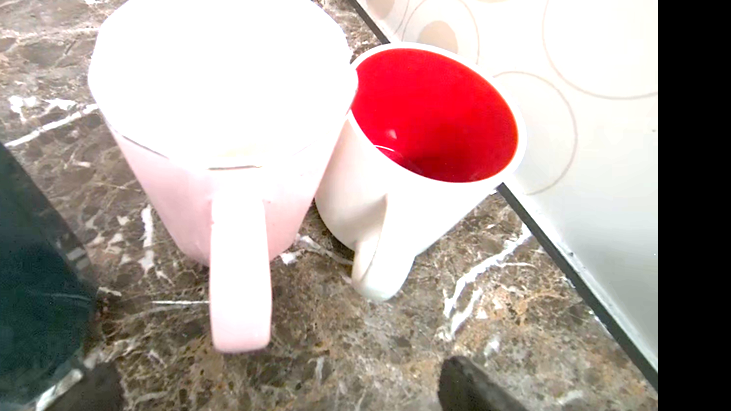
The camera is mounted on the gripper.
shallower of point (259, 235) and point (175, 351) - point (259, 235)
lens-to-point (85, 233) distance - 169mm
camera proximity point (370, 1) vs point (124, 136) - point (124, 136)
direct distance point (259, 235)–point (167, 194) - 31mm
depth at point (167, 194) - 91mm
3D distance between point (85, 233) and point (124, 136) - 129mm
